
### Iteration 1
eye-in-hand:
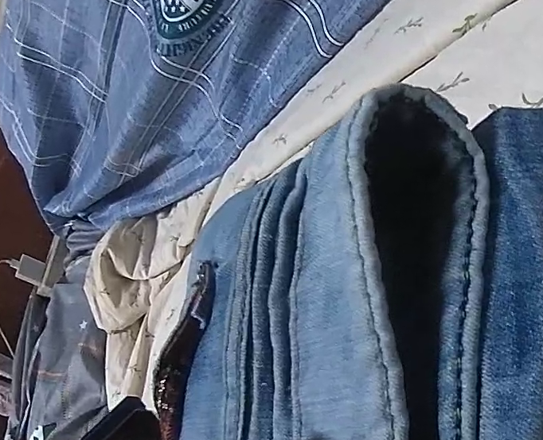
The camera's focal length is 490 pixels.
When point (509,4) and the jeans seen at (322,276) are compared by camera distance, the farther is point (509,4).
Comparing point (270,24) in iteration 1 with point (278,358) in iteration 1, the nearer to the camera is point (278,358) in iteration 1.

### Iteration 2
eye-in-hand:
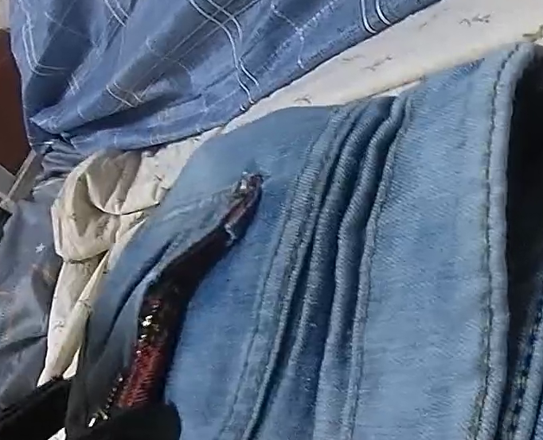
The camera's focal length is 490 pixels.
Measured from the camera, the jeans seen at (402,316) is 9.9 centimetres away.
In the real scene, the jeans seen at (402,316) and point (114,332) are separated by 12.1 centimetres, point to point.
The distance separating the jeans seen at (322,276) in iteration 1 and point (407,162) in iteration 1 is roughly 3.6 centimetres.
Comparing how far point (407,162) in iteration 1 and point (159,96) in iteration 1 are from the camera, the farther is point (159,96) in iteration 1.

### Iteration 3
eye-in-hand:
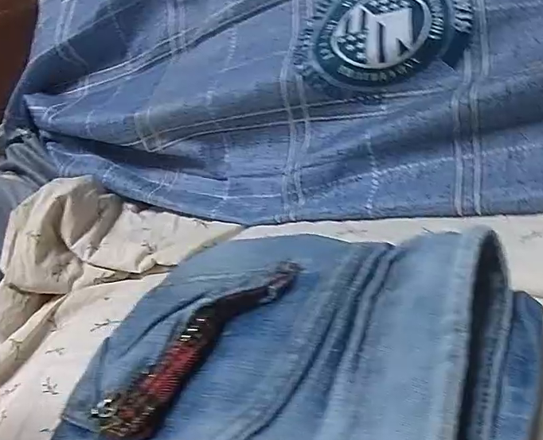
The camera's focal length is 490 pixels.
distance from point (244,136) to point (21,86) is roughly 36.6 centimetres
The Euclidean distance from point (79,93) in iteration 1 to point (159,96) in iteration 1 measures 21.0 centimetres.
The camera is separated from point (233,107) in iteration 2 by 49.0 centimetres.
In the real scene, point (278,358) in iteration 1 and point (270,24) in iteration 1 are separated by 33.7 centimetres, point to point.
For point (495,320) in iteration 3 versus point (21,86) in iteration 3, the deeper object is point (21,86) in iteration 3.
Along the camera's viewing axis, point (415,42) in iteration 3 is 37.9 centimetres out.
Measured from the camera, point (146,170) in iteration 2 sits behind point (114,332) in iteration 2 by 41.1 centimetres.
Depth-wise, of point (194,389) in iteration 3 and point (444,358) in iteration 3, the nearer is point (444,358) in iteration 3.
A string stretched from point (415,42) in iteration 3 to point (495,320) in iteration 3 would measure 27.0 centimetres.
